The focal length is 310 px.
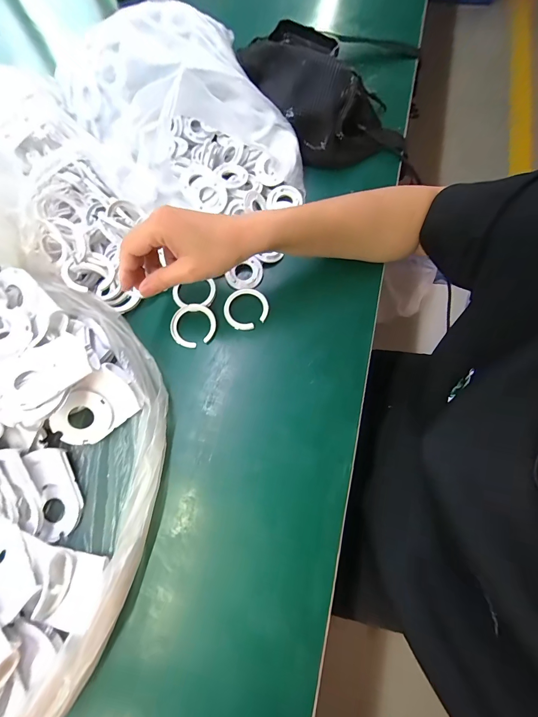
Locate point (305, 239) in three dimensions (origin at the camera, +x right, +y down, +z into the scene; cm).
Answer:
(3.7, -11.9, 31.4)

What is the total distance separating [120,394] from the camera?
0.325 meters

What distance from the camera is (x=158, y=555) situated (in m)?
0.295

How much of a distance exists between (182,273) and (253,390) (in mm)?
139

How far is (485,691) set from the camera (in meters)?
0.175

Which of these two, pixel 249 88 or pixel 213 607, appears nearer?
pixel 213 607

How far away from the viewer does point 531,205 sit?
0.745ft

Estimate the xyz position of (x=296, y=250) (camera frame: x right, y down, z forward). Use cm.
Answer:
(2.8, -11.2, 32.5)

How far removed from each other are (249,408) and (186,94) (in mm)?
365

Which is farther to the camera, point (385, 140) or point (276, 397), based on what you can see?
point (385, 140)

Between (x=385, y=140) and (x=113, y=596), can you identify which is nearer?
(x=113, y=596)

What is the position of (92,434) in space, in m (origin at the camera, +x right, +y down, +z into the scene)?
(-0.179, 0.077, 0.319)

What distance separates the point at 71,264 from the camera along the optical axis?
34.0 centimetres

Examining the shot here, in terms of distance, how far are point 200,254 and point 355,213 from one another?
6.56 inches

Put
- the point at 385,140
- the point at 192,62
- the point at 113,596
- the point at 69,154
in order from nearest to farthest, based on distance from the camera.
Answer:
the point at 113,596, the point at 69,154, the point at 192,62, the point at 385,140

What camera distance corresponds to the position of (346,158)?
1.425 ft

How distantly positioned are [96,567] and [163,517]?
2.68 inches

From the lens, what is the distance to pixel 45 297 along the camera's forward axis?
0.318 m

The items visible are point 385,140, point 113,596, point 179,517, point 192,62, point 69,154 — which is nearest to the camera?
point 113,596

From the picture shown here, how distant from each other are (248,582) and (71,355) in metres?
0.269

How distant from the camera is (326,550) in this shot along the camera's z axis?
0.937 ft

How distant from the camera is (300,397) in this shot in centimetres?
33.5
